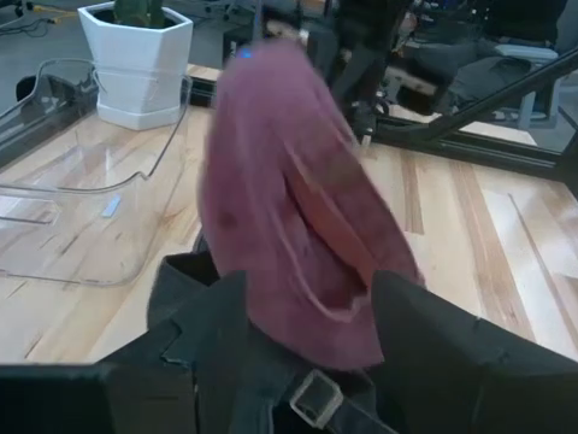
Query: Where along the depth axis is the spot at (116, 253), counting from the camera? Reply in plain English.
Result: The depth of the spot at (116, 253) is 31.3 centimeters.
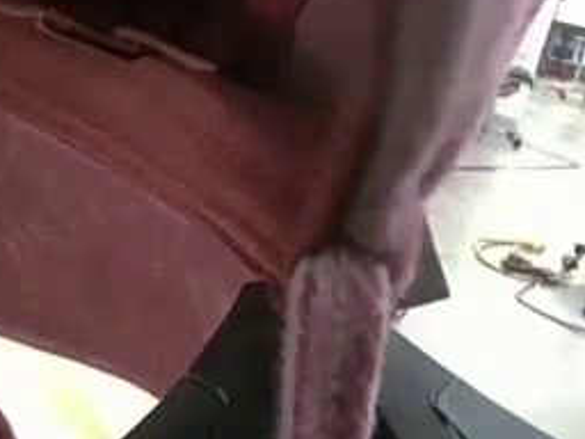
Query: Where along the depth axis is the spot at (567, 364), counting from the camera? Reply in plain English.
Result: The depth of the spot at (567, 364) is 272.2 centimeters.
